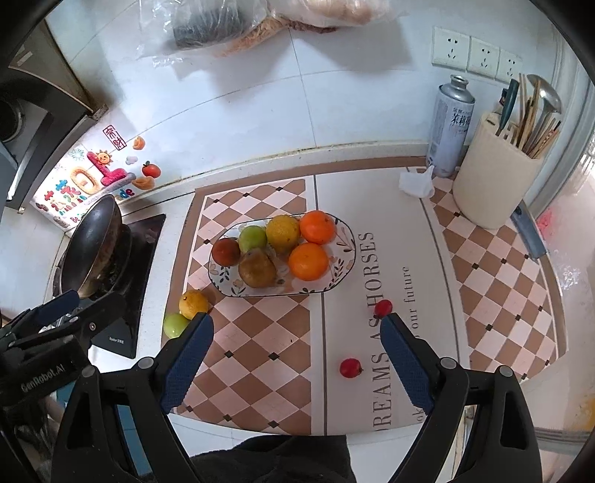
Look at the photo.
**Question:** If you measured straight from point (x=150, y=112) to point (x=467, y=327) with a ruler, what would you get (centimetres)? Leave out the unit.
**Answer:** 74.9

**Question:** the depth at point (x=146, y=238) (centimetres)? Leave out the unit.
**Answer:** 54.3

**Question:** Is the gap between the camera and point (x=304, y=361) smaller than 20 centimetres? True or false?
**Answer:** false

